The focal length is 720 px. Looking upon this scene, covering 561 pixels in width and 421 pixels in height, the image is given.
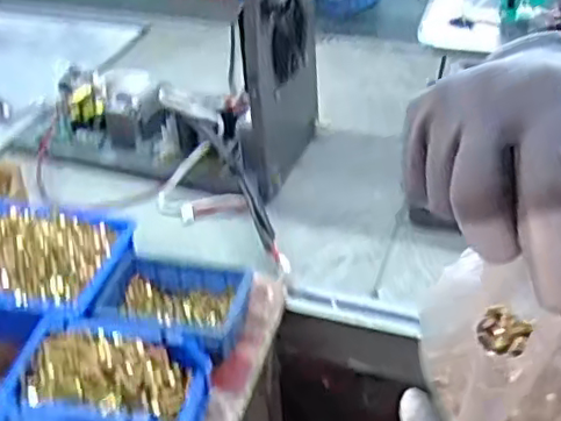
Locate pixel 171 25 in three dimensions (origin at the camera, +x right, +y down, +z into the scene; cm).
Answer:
(-21.7, -36.9, 141.3)

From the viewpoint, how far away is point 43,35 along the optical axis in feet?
4.981

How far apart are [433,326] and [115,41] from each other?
3.486 feet

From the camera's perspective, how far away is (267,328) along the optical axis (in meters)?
0.754

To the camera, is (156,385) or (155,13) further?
(155,13)

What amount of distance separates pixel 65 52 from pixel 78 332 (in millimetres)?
1047

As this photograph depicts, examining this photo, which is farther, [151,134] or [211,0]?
[211,0]

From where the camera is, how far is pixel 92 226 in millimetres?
802

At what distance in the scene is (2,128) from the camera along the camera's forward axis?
1148mm

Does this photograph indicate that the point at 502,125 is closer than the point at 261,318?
Yes

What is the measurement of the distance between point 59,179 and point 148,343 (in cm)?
42.3

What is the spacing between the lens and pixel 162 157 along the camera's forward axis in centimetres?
103.8

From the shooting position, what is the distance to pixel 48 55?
1.556 meters

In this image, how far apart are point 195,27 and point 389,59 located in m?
0.402

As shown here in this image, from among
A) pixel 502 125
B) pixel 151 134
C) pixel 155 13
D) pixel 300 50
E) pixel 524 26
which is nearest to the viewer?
pixel 502 125

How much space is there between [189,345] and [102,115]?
539 millimetres

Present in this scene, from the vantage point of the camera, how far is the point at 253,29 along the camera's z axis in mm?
829

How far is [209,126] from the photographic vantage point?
0.978m

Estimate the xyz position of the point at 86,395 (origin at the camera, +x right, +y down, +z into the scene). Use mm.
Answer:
(-162, 154, 618)

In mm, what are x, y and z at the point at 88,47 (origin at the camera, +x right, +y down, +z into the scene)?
(-418, -357, 1557)

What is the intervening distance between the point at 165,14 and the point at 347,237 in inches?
30.50

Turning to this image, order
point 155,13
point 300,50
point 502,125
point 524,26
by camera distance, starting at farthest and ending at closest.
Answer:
point 155,13
point 300,50
point 524,26
point 502,125

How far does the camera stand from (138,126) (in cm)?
106.1
